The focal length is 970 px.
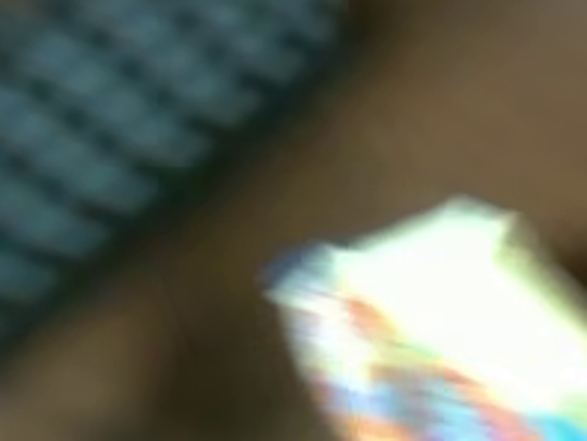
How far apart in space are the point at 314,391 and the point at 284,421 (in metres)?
0.020

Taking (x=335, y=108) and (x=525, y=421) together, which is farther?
(x=335, y=108)

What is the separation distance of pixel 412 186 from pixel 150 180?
140 millimetres

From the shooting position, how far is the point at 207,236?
570mm

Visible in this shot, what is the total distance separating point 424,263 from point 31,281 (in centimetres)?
26.4

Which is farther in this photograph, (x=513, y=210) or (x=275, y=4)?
(x=275, y=4)

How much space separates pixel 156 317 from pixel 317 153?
0.411ft

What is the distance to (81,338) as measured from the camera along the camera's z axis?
58.4cm

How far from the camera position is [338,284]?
0.410 m

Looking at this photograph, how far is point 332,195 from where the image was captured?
1.737 ft

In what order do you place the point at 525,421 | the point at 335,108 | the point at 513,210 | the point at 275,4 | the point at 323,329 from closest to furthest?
the point at 525,421, the point at 323,329, the point at 513,210, the point at 275,4, the point at 335,108

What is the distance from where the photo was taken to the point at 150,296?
570 mm

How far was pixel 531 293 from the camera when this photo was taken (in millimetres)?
357

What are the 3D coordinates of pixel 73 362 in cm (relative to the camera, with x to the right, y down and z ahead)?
(-11.8, 8.0, 57.6)

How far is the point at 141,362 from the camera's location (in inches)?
21.37

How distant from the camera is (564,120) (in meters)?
0.462

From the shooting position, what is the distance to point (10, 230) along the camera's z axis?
1.740 ft

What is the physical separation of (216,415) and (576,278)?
19.1 cm

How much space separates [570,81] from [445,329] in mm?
175

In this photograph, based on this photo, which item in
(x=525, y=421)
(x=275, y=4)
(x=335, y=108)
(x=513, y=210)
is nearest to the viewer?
(x=525, y=421)

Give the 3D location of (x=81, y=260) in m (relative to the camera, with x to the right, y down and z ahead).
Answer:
(-0.109, 0.023, 0.559)

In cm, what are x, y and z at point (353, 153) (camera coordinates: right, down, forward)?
(3.4, -3.6, 53.9)

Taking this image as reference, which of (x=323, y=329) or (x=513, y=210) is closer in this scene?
(x=323, y=329)
